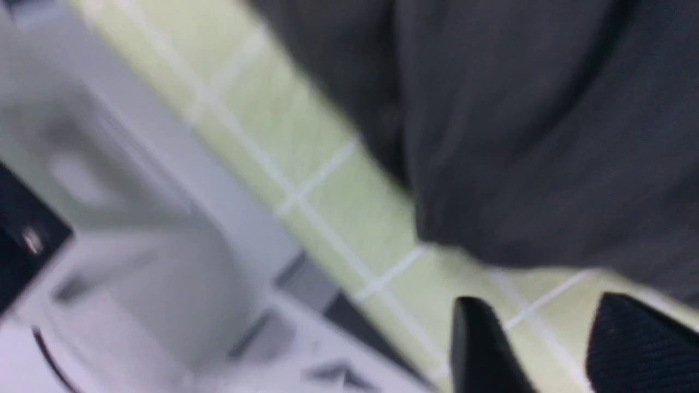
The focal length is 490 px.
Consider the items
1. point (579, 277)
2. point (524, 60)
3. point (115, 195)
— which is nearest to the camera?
point (524, 60)

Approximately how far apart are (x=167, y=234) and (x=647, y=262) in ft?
0.871

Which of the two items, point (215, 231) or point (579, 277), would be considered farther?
point (215, 231)

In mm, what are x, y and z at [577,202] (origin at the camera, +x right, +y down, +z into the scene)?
(74, -1, 170)

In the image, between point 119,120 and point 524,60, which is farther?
point 119,120

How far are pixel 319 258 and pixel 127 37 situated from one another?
11.0 cm

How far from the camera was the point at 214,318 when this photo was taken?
1.217 ft

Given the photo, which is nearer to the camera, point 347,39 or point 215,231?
point 347,39

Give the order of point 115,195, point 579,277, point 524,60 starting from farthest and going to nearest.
point 115,195
point 579,277
point 524,60

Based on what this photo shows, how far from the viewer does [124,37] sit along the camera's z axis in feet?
0.594

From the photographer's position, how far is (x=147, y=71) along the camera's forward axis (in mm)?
185

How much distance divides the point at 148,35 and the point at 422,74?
10.0cm

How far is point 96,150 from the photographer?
36.9cm

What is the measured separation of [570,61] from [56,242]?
0.215 m

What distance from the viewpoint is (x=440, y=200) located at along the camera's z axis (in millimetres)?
173

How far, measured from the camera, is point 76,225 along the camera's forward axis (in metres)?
0.220

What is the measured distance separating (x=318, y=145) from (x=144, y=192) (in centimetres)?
23.9

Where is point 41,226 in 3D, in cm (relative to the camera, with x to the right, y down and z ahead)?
(-13.8, 0.9, 21.5)

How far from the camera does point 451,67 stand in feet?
0.525

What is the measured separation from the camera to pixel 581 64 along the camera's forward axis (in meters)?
0.152

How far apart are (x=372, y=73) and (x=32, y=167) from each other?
163 mm

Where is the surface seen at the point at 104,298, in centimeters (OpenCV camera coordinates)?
(-16.7, 6.1, 32.6)

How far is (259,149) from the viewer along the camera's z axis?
0.191 metres
